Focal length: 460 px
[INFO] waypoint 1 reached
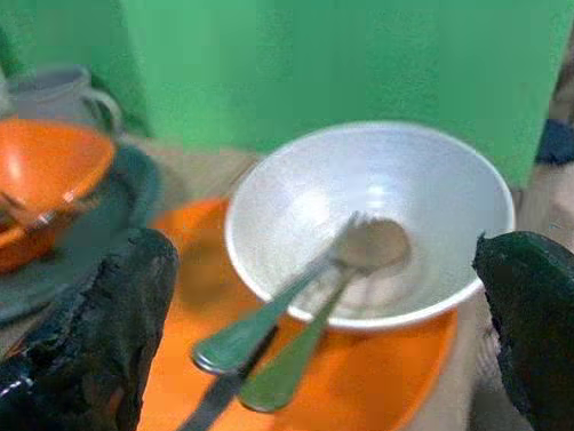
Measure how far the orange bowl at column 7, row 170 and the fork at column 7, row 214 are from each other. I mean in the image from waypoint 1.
around 5 centimetres

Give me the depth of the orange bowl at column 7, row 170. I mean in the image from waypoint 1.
around 37 centimetres

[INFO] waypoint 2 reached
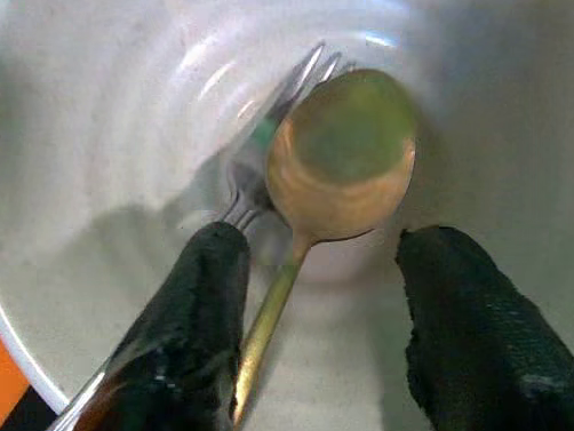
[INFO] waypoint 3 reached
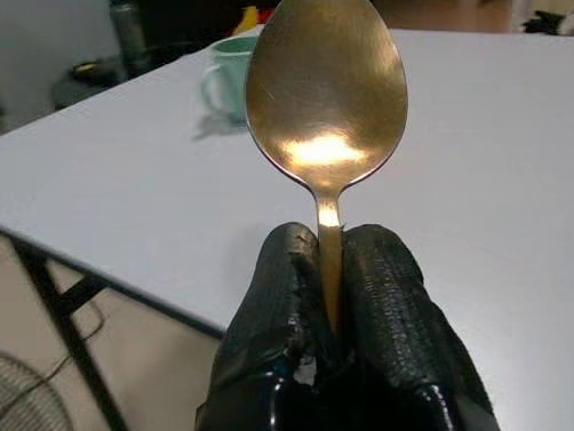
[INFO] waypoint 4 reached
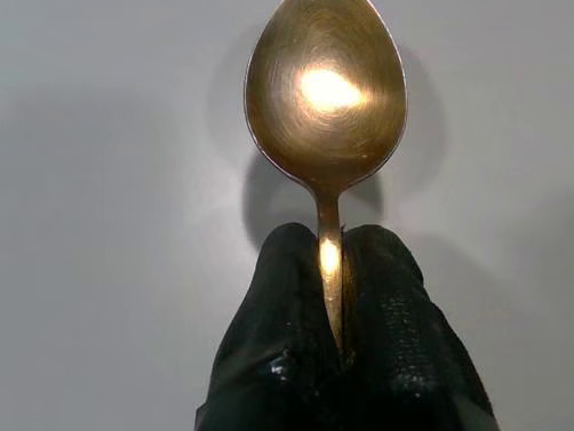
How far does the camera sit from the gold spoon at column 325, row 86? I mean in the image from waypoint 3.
around 12 centimetres

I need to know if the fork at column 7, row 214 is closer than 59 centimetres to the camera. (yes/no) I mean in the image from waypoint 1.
yes

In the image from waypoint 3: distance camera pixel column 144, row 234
around 34 centimetres

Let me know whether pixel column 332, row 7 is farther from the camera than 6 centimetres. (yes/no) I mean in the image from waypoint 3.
yes

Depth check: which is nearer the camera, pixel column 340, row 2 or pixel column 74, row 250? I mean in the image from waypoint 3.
pixel column 340, row 2

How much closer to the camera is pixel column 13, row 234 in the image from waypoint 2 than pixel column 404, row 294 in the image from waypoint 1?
15 centimetres

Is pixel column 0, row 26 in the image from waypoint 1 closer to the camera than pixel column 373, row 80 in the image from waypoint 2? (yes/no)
no

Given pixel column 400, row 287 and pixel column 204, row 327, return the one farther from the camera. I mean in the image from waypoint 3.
pixel column 204, row 327

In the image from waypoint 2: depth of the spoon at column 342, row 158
around 11 centimetres

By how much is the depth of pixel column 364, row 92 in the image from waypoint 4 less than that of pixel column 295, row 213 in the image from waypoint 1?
18 centimetres

